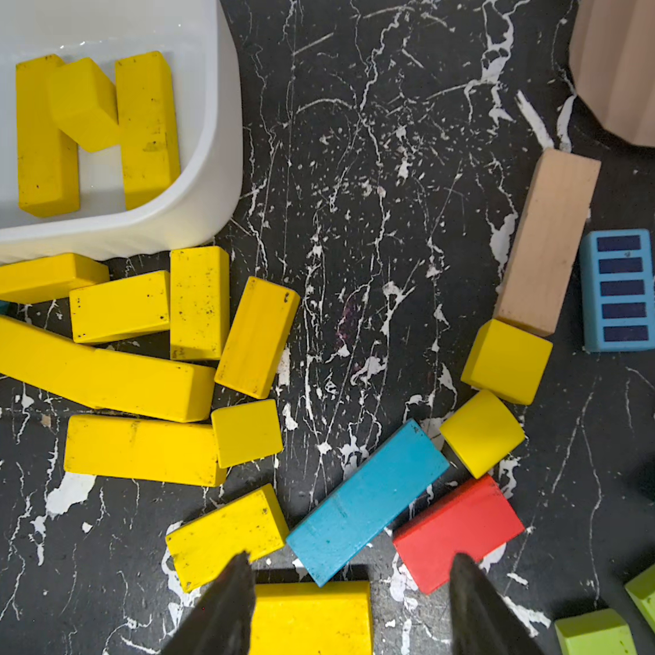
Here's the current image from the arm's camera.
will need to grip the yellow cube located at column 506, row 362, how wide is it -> approximately 3.4 centimeters
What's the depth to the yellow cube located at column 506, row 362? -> approximately 18.6 centimeters
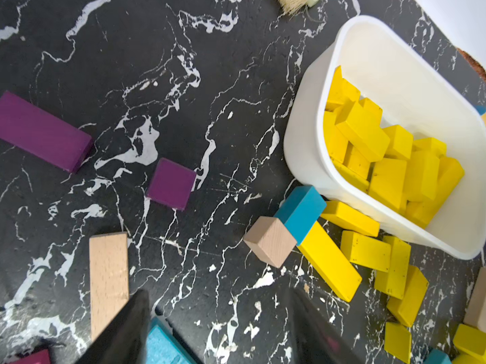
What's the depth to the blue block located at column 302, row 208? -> approximately 21.1 centimeters
